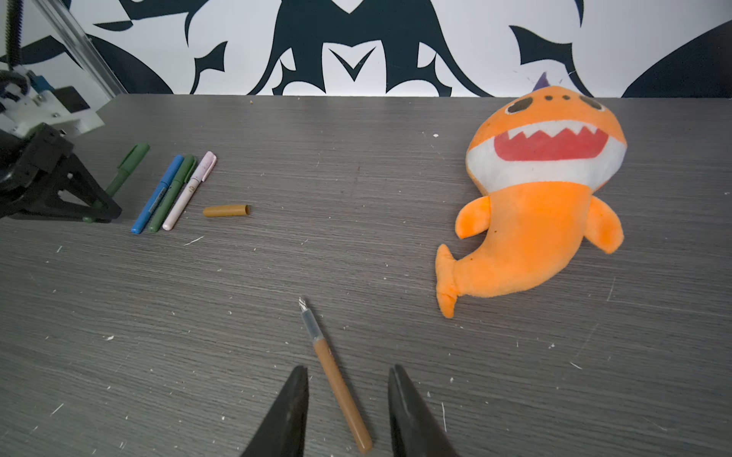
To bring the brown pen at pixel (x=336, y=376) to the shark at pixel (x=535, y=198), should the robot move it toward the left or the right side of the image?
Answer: Right
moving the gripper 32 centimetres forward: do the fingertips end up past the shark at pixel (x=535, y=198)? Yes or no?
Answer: Yes
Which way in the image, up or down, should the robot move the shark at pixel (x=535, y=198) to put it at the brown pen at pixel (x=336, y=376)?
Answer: Down
